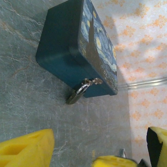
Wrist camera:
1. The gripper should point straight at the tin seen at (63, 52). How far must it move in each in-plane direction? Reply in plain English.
In its own frame, the gripper should go toward the tin seen at (63, 52) by 0.052 m to the left and 0.030 m up.
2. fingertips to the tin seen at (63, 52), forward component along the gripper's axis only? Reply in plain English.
The gripper's remaining advance to be level with the tin seen at (63, 52) is 0.111 m.
